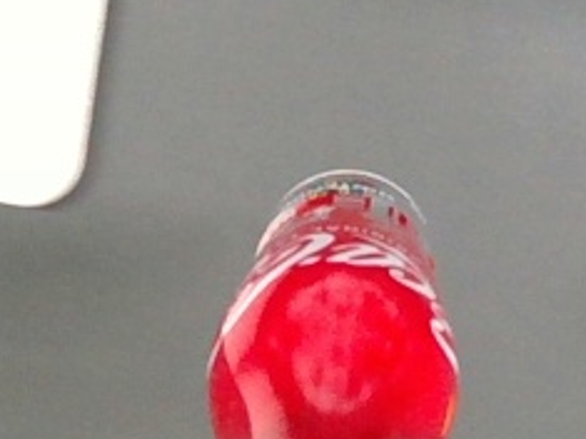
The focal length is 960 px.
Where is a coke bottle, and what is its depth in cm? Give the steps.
Position in the image: (332, 380)
Edge pixels: (218, 437), (445, 437)
Apparent size = 445 - 218 = 227 px
Real size ≈ 4.0 cm
Distance from the camera = focal length · real size / apparent size = 960 · 4.0 / 227 = 16.9 cm
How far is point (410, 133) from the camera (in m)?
0.590
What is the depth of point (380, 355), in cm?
16.5
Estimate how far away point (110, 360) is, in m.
0.601
